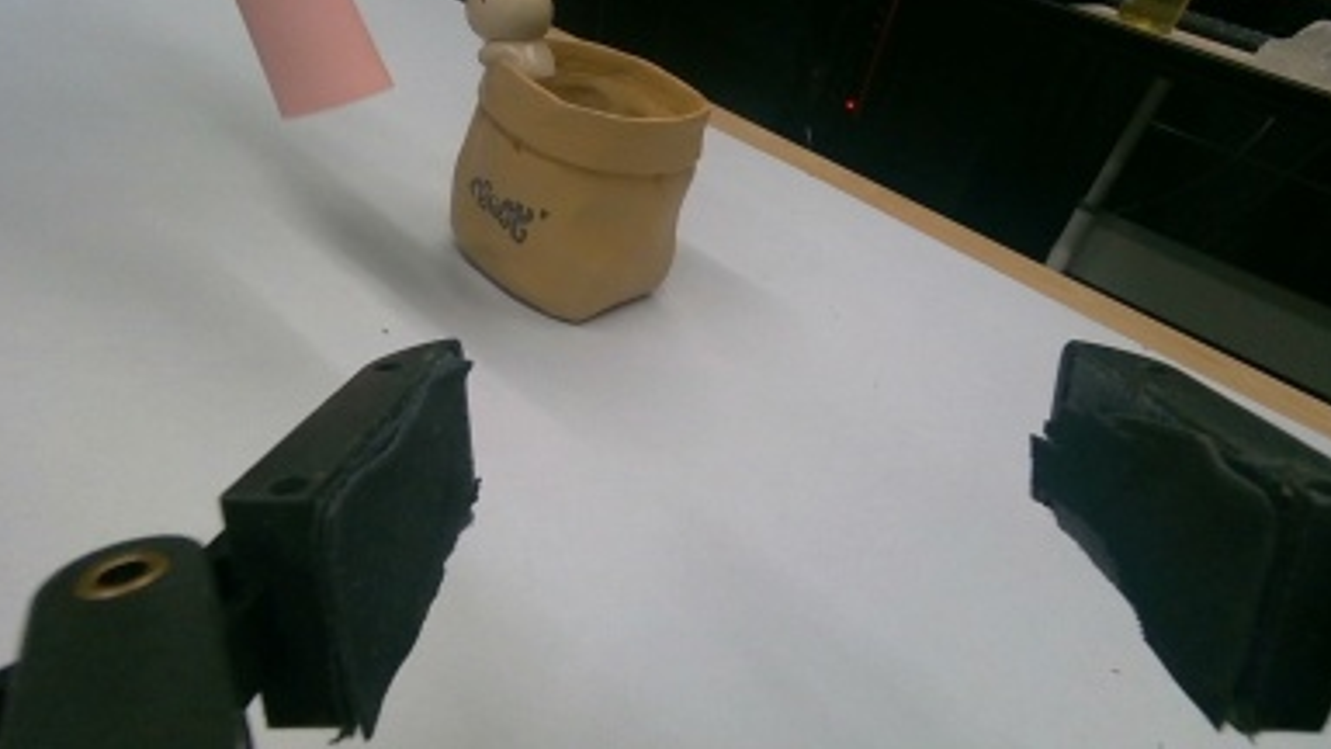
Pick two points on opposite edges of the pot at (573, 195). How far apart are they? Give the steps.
True size ≈ 8.1 cm
Edge pixels: (466, 133), (701, 151)
Apparent size = √((701 − 466)² + (151 − 133)²) = 236 px
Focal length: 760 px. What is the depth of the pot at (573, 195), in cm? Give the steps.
Distance = focal length × true size / apparent size = 760 × 8.1 / 236 = 26.1 cm
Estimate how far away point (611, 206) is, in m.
0.24
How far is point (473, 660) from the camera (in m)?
0.16
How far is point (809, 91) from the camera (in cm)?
172.3
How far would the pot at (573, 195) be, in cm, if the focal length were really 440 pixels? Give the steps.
Distance = focal length × true size / apparent size = 440 × 8.1 / 236 = 15.1 cm
